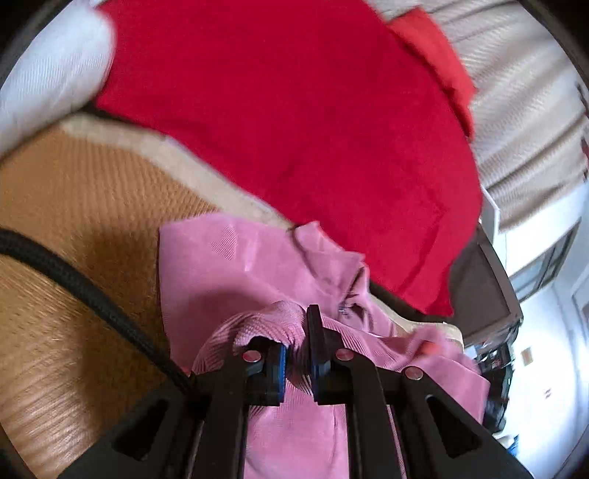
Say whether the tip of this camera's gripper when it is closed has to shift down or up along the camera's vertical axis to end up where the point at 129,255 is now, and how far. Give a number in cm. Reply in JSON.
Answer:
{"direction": "up", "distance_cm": 3.3}

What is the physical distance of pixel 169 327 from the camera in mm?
157

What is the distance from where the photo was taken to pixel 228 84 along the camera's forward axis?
0.287m

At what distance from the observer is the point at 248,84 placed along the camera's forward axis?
300 millimetres

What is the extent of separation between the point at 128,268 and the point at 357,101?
1.562ft

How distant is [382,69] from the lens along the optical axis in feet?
1.156

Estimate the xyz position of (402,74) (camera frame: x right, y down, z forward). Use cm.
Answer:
(25.8, -42.4, 36.5)

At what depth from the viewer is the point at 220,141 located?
312mm

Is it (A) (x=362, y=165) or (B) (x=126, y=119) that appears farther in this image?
(A) (x=362, y=165)

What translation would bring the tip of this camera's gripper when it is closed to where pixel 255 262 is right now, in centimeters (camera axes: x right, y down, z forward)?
(-4.1, -2.5, 11.5)

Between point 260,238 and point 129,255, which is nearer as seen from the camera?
point 129,255

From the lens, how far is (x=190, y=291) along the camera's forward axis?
164 mm

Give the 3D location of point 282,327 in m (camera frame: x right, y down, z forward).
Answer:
(-0.005, 0.032, 0.095)

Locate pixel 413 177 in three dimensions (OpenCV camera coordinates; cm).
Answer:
(29.5, -18.8, 48.0)

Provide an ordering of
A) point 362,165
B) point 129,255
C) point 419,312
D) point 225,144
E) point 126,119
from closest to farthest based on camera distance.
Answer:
point 129,255 < point 126,119 < point 225,144 < point 362,165 < point 419,312

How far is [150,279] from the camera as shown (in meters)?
0.159

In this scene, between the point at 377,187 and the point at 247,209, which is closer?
the point at 247,209

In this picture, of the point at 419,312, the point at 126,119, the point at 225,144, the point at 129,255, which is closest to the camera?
the point at 129,255

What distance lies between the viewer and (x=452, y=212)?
0.566 m

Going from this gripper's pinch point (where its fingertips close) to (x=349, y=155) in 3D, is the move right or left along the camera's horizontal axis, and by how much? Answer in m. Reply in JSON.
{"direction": "right", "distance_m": 0.113}

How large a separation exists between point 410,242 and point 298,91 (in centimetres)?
44.6

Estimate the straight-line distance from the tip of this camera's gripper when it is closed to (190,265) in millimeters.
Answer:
99

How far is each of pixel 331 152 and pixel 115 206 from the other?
37.6cm

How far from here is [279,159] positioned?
37.5 centimetres

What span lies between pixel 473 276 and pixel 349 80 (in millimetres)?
1018

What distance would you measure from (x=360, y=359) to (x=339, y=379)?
0.011 metres

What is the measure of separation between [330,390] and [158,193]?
225mm
